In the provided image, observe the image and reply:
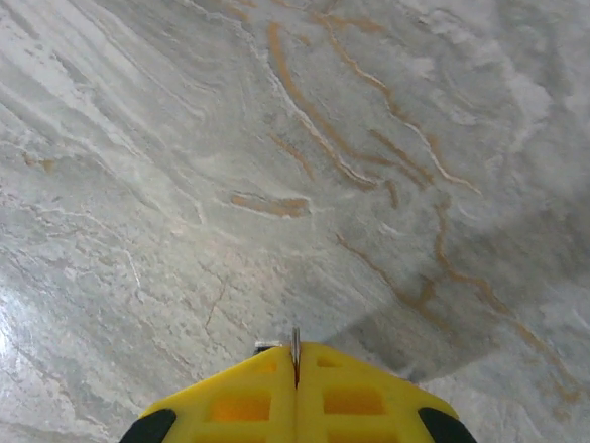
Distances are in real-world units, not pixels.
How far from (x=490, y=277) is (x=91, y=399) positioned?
149mm

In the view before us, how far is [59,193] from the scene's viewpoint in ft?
0.430

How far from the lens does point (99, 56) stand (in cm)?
11.7

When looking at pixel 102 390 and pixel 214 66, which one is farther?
pixel 102 390

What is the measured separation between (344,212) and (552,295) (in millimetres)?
62

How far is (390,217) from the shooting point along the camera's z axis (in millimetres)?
112

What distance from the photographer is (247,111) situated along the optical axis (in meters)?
0.112

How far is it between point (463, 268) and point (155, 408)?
0.283 ft

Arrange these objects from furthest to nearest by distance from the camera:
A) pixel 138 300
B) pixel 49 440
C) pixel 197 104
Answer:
pixel 49 440 → pixel 138 300 → pixel 197 104

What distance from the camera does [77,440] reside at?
6.20 inches

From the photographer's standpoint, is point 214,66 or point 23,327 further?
point 23,327

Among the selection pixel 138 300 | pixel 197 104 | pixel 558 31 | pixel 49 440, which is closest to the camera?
pixel 558 31

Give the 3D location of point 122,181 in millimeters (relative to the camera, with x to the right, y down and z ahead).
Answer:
(-55, -13, 125)

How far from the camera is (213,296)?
129mm

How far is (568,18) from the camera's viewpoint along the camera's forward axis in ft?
0.304

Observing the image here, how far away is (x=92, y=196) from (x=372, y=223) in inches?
3.59

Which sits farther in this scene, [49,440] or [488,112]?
[49,440]

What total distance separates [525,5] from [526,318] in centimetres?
8.2

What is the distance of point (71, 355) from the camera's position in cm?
14.7

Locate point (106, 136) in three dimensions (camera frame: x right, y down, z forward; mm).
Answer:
(-60, -27, 123)

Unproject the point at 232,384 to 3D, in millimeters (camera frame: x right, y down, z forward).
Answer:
(-12, 30, 73)

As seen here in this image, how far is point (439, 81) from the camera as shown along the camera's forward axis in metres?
0.101

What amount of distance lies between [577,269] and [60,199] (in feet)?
0.522
